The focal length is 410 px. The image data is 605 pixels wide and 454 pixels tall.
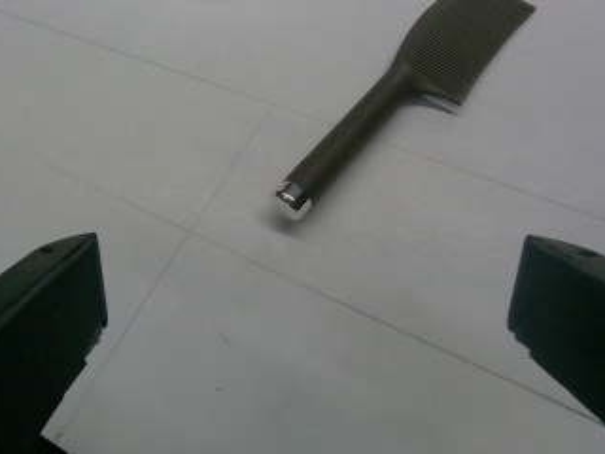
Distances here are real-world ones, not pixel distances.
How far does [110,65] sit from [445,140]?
0.698ft

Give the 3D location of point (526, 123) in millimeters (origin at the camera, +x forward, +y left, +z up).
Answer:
(235, -122, 57)

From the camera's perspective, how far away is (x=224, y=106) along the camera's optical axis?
0.795 feet

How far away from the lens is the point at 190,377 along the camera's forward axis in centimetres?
17.7

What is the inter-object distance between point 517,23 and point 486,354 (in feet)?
0.687

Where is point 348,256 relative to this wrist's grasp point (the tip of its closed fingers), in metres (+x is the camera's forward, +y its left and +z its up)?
(0.089, -0.023, -0.008)

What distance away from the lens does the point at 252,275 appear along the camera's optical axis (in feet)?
0.647

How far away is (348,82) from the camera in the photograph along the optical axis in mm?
249

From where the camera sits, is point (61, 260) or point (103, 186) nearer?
point (61, 260)

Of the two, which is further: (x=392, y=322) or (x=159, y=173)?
(x=159, y=173)

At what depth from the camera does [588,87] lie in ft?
0.808

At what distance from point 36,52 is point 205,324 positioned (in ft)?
0.746

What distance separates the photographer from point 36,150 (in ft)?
0.751

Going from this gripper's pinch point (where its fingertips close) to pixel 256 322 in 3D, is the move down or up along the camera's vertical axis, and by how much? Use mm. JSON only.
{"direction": "down", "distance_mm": 37}

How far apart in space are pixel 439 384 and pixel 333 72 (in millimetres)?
182

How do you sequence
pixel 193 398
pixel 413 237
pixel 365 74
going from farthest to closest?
pixel 365 74, pixel 413 237, pixel 193 398

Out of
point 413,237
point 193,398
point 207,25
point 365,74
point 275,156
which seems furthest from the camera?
point 207,25

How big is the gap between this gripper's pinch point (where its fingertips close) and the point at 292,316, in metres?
0.084

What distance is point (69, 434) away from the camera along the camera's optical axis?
0.166 metres

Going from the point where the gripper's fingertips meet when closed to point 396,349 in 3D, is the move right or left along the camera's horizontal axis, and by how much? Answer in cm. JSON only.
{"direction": "right", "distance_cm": 4.1}

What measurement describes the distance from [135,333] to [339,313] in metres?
0.095

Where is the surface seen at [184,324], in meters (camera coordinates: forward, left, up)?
(0.186, 0.055, -0.045)

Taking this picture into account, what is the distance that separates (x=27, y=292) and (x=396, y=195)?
181mm

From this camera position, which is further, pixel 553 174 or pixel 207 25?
pixel 207 25

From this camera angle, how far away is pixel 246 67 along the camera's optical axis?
0.838 feet

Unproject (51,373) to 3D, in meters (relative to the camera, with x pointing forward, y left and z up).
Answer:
(0.067, 0.043, -0.025)

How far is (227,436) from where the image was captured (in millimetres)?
167
